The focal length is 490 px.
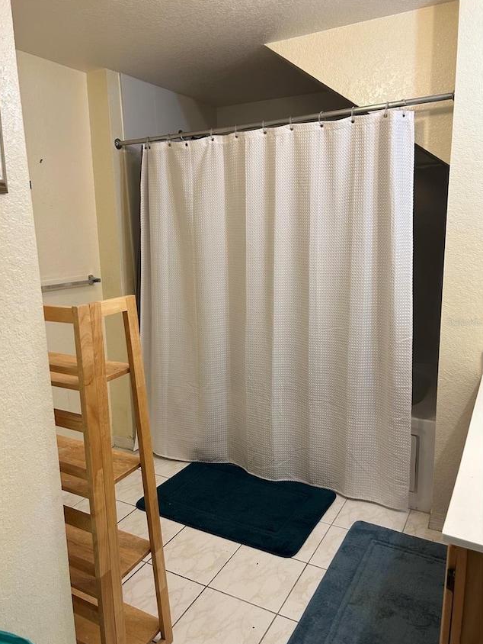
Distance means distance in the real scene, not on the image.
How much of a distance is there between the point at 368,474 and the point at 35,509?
166 cm

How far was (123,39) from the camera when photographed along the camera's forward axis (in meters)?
2.16

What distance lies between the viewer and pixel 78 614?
4.56ft

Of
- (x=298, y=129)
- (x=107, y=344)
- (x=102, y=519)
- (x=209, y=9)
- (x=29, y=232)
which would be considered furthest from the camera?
(x=107, y=344)

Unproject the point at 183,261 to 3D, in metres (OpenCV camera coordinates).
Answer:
(-0.31, -0.33, 2.63)

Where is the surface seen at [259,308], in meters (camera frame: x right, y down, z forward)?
(0.09, -0.07, 2.45)

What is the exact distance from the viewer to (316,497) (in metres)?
2.37

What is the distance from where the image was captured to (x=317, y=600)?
175 centimetres

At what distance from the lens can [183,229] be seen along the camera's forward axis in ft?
8.53

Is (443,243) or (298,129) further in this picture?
(443,243)

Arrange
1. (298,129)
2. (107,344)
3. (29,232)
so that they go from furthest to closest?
(107,344) → (298,129) → (29,232)

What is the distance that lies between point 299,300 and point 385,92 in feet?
3.18

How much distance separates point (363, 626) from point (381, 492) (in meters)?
0.73

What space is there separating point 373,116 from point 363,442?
144 centimetres

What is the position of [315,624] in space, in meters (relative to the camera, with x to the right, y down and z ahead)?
(0.25, 1.02, 1.65)

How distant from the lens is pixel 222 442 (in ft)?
8.88

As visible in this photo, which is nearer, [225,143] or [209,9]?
[209,9]

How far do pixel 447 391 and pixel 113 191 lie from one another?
1977 millimetres

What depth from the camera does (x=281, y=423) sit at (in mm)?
2473

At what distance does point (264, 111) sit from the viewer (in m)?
3.32

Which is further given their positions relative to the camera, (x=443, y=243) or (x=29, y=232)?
(x=443, y=243)

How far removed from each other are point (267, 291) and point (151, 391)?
0.93m

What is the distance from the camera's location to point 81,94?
264cm
